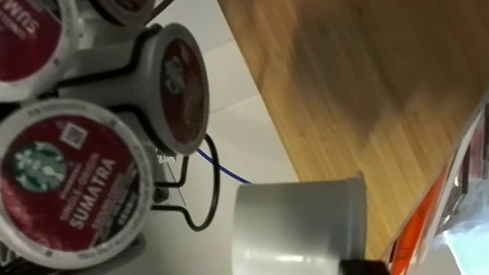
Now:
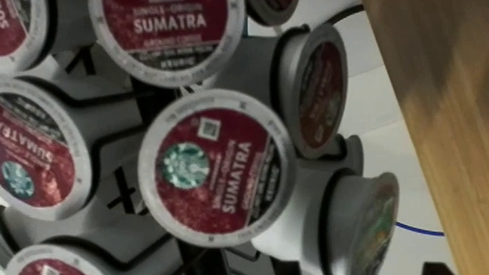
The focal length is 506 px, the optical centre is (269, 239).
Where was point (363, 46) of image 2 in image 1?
[217, 17]
